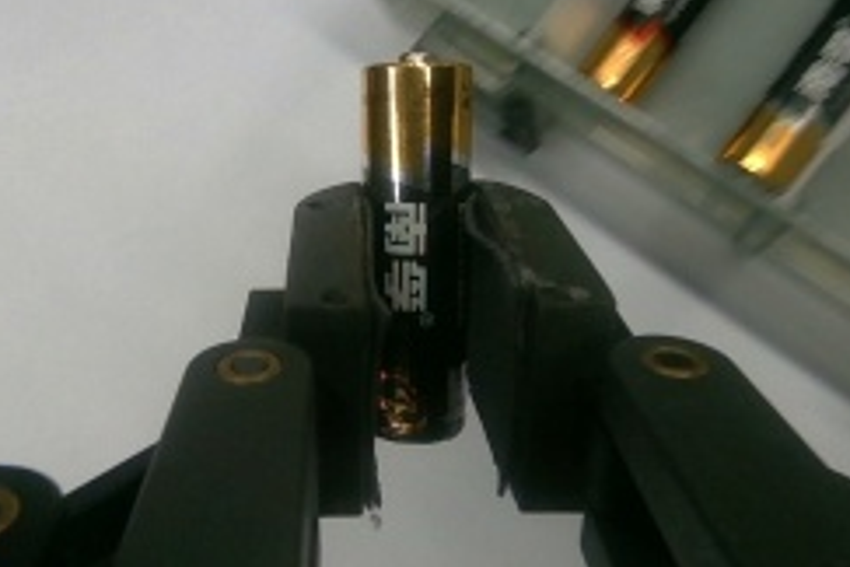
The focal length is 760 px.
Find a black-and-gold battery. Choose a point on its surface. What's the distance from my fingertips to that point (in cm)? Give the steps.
Where the fingertips would meet: pixel (419, 310), depth ≈ 11.2 cm
Black-and-gold battery: pixel (418, 85), depth ≈ 9.2 cm
Forward = object depth - fingertip depth = 9.2 - 11.2 = -2.0 cm
Right of the fingertips ≈ -0.2 cm
Down from the fingertips ≈ -2.8 cm
Distance = √(forward² + right² + down²) = √((-2.0)² + (-0.2)² + (-2.8)²) = 3.4 cm
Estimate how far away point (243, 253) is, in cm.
18.7
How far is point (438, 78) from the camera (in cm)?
9.2
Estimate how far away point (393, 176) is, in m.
0.095
